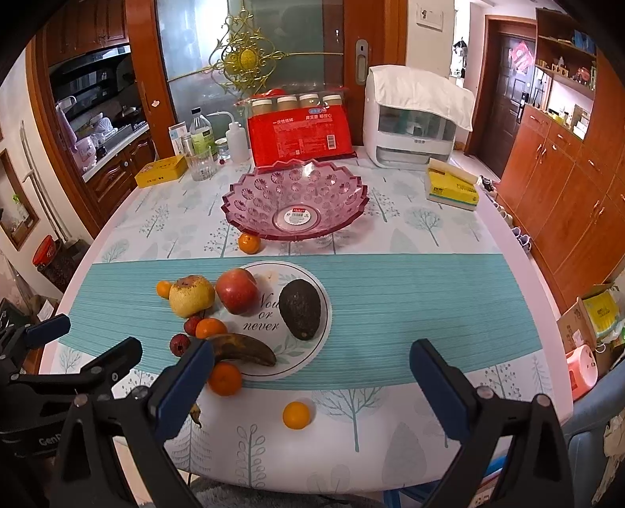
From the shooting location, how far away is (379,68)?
1.515 feet

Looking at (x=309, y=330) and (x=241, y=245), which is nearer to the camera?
(x=309, y=330)

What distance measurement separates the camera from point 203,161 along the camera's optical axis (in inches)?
24.11

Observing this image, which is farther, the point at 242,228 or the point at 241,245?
the point at 241,245

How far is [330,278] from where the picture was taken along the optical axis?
392 millimetres

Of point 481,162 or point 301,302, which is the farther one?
point 481,162

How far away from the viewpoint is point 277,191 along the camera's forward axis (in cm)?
53.3

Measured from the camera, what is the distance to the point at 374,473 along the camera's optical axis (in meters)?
0.19

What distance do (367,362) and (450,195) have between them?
1.462 feet

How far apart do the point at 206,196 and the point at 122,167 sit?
1363mm

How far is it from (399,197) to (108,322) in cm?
69.2

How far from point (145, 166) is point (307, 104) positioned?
612mm

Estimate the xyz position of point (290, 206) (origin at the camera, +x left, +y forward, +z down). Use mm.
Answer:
(49, 523, -103)

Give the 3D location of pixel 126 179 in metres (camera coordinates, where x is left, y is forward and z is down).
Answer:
(1.349, 1.327, -0.575)

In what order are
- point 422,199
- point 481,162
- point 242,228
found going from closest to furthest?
point 242,228 < point 422,199 < point 481,162

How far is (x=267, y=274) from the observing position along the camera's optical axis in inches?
15.82

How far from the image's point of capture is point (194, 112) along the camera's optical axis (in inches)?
23.74

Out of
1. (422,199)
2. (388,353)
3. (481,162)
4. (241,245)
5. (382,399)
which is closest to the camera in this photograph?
(382,399)

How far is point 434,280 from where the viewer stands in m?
0.38

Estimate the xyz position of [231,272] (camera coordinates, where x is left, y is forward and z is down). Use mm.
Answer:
(117, 336, 25)

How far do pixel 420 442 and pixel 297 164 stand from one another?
57.5 centimetres

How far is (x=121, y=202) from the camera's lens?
1300 millimetres

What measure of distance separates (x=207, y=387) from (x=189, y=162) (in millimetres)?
593
